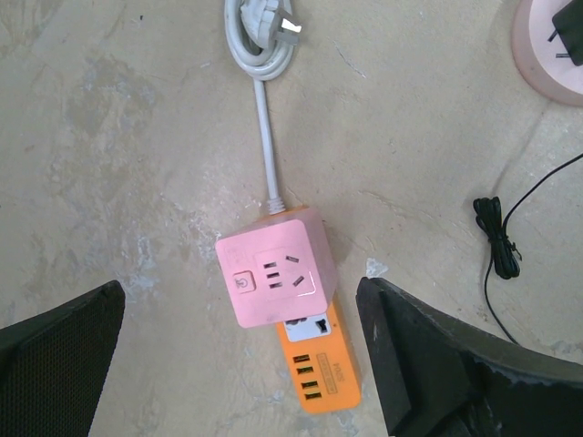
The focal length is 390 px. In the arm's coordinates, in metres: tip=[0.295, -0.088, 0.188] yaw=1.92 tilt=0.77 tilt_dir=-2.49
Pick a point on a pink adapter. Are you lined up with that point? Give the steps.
Pink adapter: pixel (277, 264)
Where the gripper would land if lowered straight down: (294, 247)
Gap right in the picture ≈ -0.010 m
Gap up in the picture ≈ -0.011 m
Picture right, in the arm's axes = (cos(yaw), sin(yaw)) = (cos(1.92), sin(1.92)) = (-0.342, 0.940)
Picture up, in the arm's axes = (-sin(yaw), cos(yaw)) = (-0.940, -0.342)
Move = gap right × picture right + gap up × picture up = -0.010 × (-0.342, 0.940) + (-0.011) × (-0.940, -0.342) = (0.014, -0.006) m
Target = tip + move = (0.295, -0.088) + (0.014, -0.006) = (0.309, -0.094) m
Distance to move = √(0.014² + (-0.006)²) = 0.015 m
Lined up (within 0.02 m)? 0.015 < 0.02, so yes
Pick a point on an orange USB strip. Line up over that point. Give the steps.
Orange USB strip: pixel (314, 341)
Where the gripper would land if lowered straight down: (294, 247)
Gap right in the picture ≈ 0.004 m
Gap up in the picture ≈ -0.083 m
Picture right, in the arm's axes = (cos(yaw), sin(yaw)) = (cos(1.92), sin(1.92)) = (-0.342, 0.940)
Picture up, in the arm's axes = (-sin(yaw), cos(yaw)) = (-0.940, -0.342)
Move = gap right × picture right + gap up × picture up = 0.004 × (-0.342, 0.940) + (-0.083) × (-0.940, -0.342) = (0.077, 0.032) m
Target = tip + move = (0.295, -0.088) + (0.077, 0.032) = (0.372, -0.056) m
Distance to move = √(0.077² + 0.032²) = 0.083 m
Lined up to begin with (within 0.02 m)? 0.083 ≥ 0.02, so no
